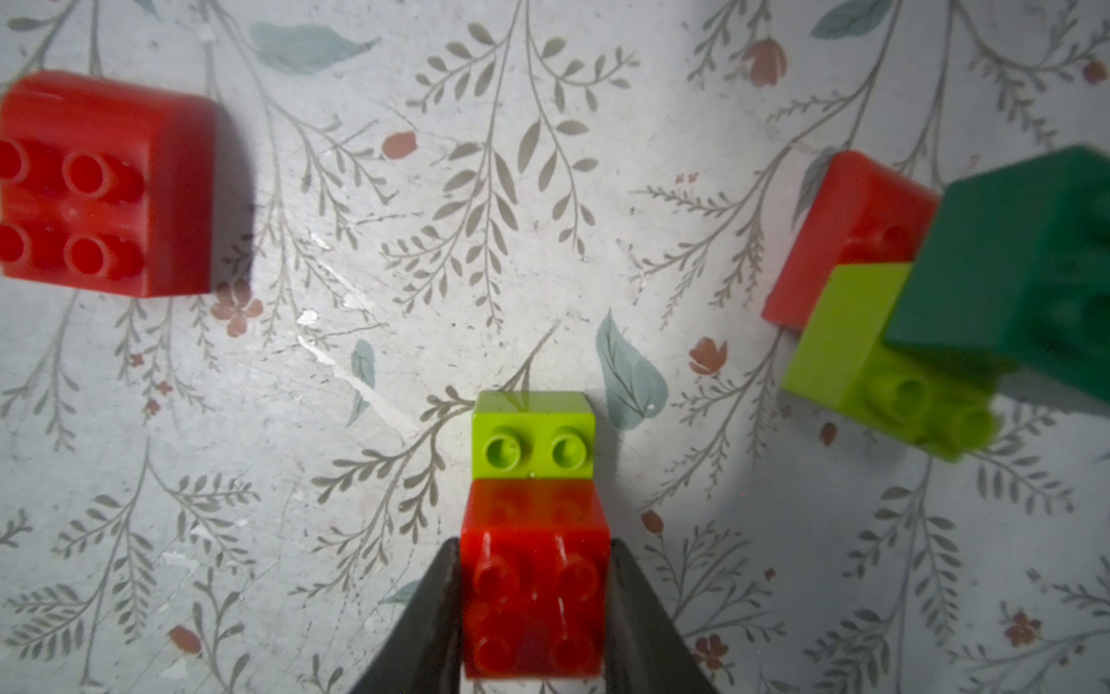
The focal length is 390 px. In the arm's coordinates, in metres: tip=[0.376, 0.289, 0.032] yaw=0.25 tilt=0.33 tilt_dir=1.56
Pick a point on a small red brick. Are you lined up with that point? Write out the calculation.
Small red brick: at (534, 600)
Going straight down, the gripper lands at: (540, 562)
Offset right in the image ≈ -0.002 m
Offset up in the image ≈ -0.001 m
Image right, in the arm's axes = (cos(yaw), sin(yaw)) = (cos(0.25), sin(0.25)) = (0.969, 0.247)
Image up, in the arm's axes = (-sin(yaw), cos(yaw)) = (-0.247, 0.969)
Move = offset right × image right + offset up × image up = -0.002 × (0.969, 0.247) + (-0.001) × (-0.247, 0.969) = (-0.002, -0.001) m
New position = tip + move = (0.376, 0.289) + (-0.002, -0.001) = (0.374, 0.288) m
Distance to move = √((-0.002)² + (-0.001)²) = 0.002 m
Lined up (within 0.02 m)? 0.002 < 0.02, so yes
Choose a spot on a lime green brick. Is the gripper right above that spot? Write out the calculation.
Lime green brick: at (534, 436)
Going straight down, the gripper lands at: (540, 562)
Offset right in the image ≈ -0.001 m
Offset up in the image ≈ 0.026 m
Image right, in the arm's axes = (cos(yaw), sin(yaw)) = (cos(0.25), sin(0.25)) = (0.969, 0.247)
Image up, in the arm's axes = (-sin(yaw), cos(yaw)) = (-0.247, 0.969)
Move = offset right × image right + offset up × image up = -0.001 × (0.969, 0.247) + 0.026 × (-0.247, 0.969) = (-0.007, 0.025) m
New position = tip + move = (0.376, 0.289) + (-0.007, 0.025) = (0.369, 0.314) m
Distance to move = √((-0.007)² + 0.025²) = 0.026 m
Lined up (within 0.02 m)? 0.026 ≥ 0.02, so no
